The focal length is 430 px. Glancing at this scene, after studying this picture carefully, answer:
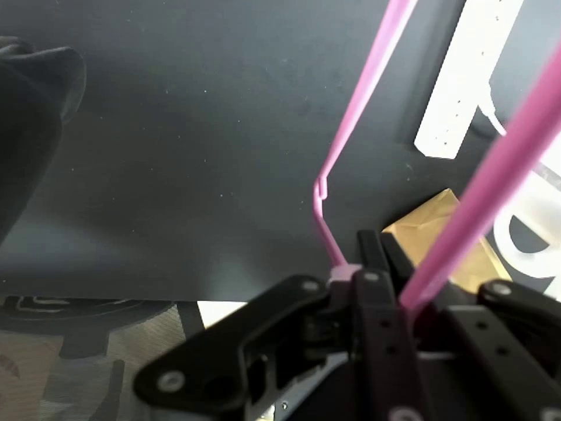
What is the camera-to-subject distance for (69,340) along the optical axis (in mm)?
793

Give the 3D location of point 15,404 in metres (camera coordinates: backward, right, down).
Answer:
(-0.715, -0.429, 0.315)

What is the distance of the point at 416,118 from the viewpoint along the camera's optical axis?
597 millimetres

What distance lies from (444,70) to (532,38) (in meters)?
0.129

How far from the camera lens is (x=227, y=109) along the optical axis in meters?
0.552

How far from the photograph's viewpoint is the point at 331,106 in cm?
57.0

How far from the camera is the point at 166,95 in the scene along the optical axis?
1.745ft

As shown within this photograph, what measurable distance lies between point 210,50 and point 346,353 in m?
0.459

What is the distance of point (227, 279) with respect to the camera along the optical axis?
2.352 feet

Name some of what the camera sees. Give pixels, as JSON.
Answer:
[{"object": "hanger", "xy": [353, 110]}]

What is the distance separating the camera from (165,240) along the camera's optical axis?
65.3cm

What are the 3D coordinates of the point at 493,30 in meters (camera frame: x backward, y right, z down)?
(-0.524, 0.265, -0.224)

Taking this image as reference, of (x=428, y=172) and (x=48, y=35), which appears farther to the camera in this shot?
(x=428, y=172)

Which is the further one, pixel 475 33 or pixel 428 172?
pixel 428 172

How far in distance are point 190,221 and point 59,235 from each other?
181mm

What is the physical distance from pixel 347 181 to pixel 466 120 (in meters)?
0.184

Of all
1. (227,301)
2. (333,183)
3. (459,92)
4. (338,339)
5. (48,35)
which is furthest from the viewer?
(227,301)

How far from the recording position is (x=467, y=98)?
22.34 inches
